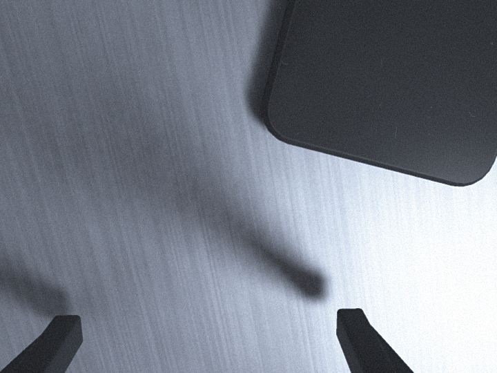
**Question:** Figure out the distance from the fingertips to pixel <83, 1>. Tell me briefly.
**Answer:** Approximately 104 mm.

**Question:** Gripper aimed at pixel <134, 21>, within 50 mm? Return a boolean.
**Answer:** false

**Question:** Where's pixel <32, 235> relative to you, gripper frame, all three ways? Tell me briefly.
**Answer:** That's 56 mm to the left, 28 mm up and 7 mm forward.

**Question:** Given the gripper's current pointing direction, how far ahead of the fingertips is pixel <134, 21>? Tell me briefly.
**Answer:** Roughly 9 mm ahead of the tips.

